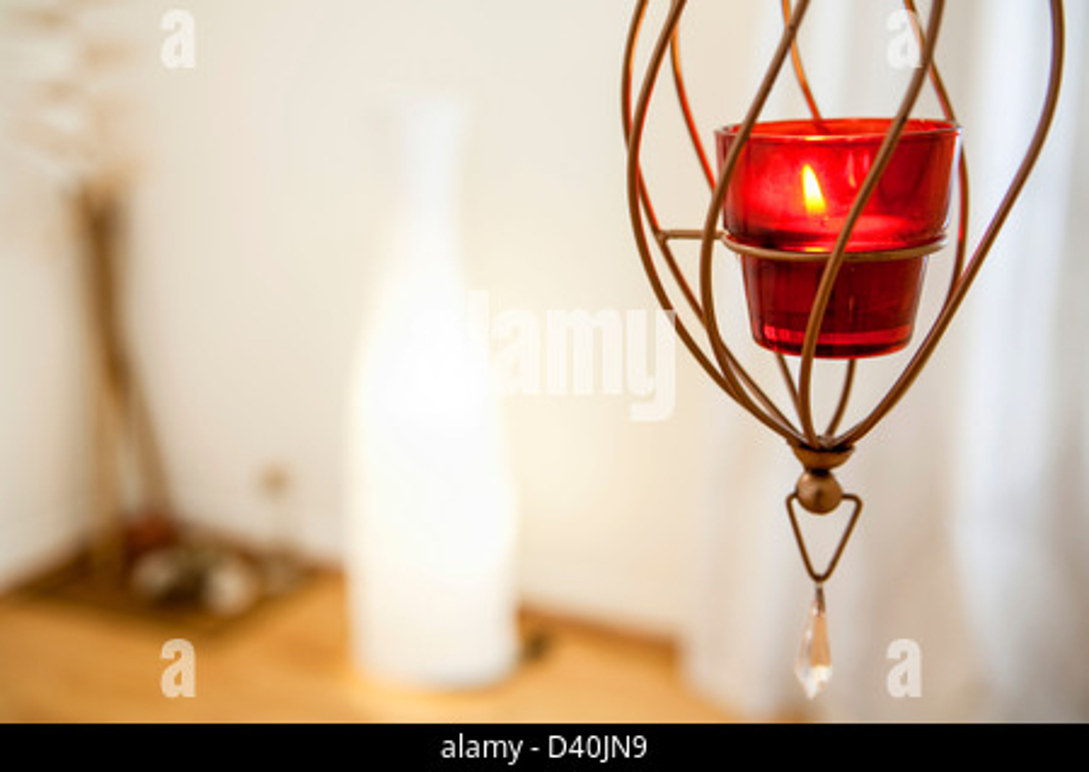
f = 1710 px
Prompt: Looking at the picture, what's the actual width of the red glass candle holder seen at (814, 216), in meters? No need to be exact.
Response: 0.07 m

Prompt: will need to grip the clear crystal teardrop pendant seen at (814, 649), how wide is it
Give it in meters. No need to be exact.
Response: 0.01 m

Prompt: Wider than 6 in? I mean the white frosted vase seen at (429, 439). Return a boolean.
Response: false

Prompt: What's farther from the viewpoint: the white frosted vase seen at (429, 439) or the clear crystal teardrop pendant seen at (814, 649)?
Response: the white frosted vase

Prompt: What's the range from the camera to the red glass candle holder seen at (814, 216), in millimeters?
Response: 465 mm

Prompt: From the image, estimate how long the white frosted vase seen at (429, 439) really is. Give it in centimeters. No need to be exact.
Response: 36 cm

